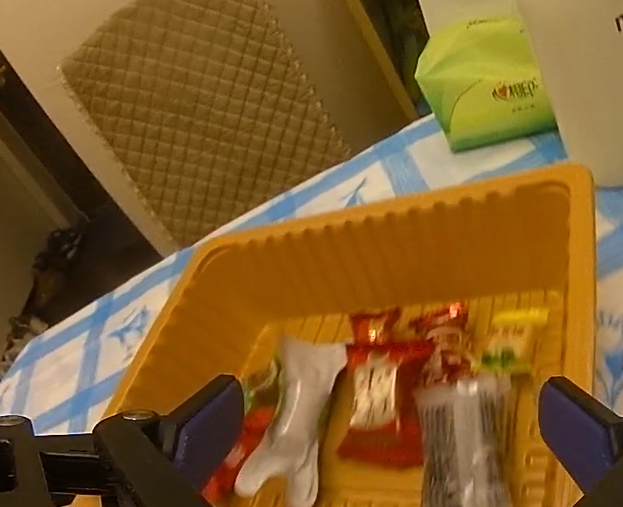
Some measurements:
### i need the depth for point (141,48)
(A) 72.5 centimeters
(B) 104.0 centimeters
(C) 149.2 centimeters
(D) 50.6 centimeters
B

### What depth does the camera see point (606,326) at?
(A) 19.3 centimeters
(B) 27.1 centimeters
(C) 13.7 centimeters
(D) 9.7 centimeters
B

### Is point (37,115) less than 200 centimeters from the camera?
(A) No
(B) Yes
A

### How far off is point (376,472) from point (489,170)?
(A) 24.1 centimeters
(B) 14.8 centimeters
A

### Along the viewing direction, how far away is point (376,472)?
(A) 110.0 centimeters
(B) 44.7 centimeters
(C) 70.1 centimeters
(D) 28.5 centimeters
D

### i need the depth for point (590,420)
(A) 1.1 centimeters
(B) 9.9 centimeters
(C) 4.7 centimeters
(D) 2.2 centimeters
B

